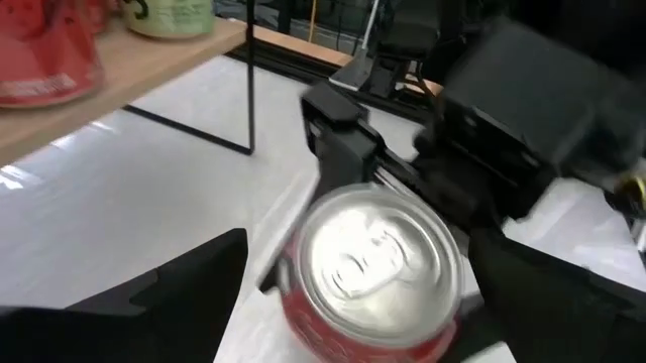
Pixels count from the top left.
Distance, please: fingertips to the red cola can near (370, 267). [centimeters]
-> 1.0 centimeters.
